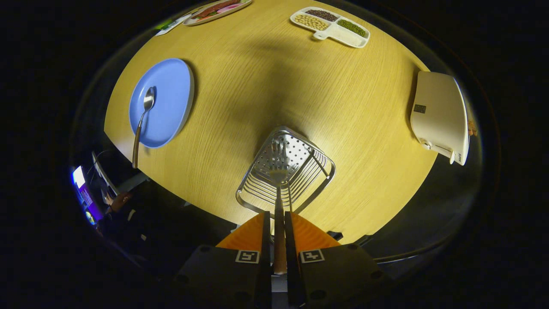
the round yellow wooden tabletop located at column 266, row 81 depth: 184 millimeters
depth reading for the surface at column 330, row 134: 208 millimeters
lens-to-round blue plate located at column 171, row 98 distance: 187 millimeters
the steel fork located at column 279, row 171 ↔ the round blue plate located at column 171, row 98 distance: 263 millimeters
camera-to-steel fork located at column 279, row 171 distance: 229 millimeters
the surface at column 256, row 76 vs the surface at column 208, row 181 nearer: the surface at column 256, row 76
closest to lens, the surface at column 378, row 214 or the surface at column 342, row 187: the surface at column 342, row 187
